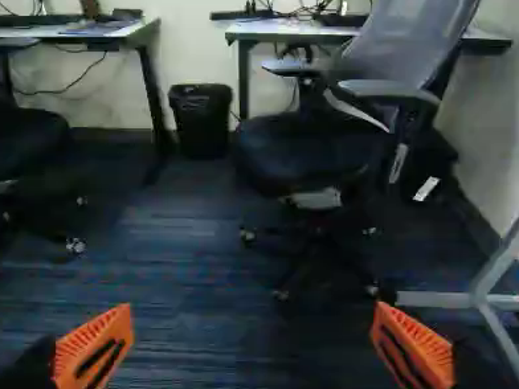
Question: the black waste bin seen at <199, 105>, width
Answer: The span of the black waste bin seen at <199, 105> from edge to edge is 0.317m.

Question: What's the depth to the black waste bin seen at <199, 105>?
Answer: Relative to the camera, the black waste bin seen at <199, 105> sits at a depth of 1.848m.

